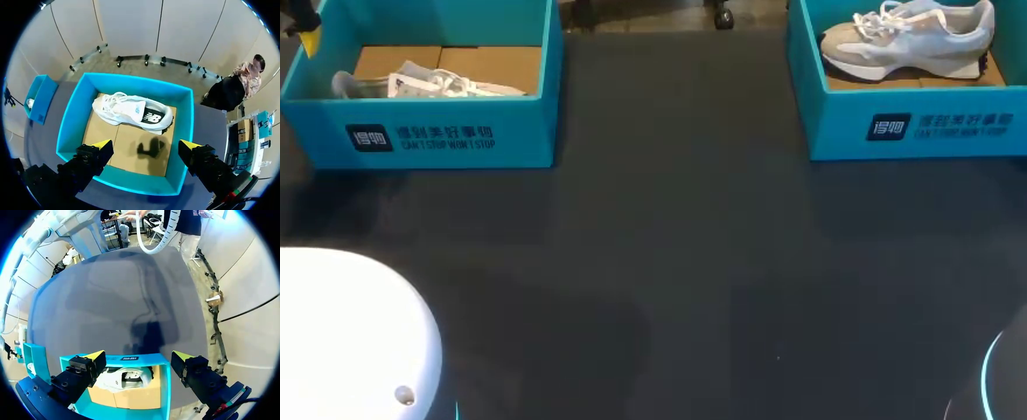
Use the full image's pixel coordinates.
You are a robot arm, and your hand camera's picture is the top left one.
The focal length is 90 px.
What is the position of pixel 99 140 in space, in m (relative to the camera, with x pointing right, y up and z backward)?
(-0.179, -0.127, -0.310)

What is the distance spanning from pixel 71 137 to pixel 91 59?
82.13 inches

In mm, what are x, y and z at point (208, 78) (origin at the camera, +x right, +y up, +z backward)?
(1287, 588, -1503)

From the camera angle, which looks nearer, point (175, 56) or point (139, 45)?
point (139, 45)

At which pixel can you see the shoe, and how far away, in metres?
(133,113), 0.259 metres

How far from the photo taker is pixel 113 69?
146.1 cm

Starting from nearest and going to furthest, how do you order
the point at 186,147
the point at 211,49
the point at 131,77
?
the point at 186,147
the point at 131,77
the point at 211,49

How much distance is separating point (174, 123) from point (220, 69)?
6.425ft

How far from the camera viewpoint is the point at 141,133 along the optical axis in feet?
1.075

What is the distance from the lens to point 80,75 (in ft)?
4.720

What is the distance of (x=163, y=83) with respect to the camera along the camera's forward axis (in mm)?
252

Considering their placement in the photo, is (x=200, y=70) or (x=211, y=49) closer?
(x=211, y=49)

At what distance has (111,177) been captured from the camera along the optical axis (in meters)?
0.183

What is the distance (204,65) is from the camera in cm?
141.7

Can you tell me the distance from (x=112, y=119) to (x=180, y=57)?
163.4 cm

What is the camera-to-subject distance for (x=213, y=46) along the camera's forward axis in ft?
3.225

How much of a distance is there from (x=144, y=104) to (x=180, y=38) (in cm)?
142.5

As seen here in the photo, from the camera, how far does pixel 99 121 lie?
33.7 centimetres
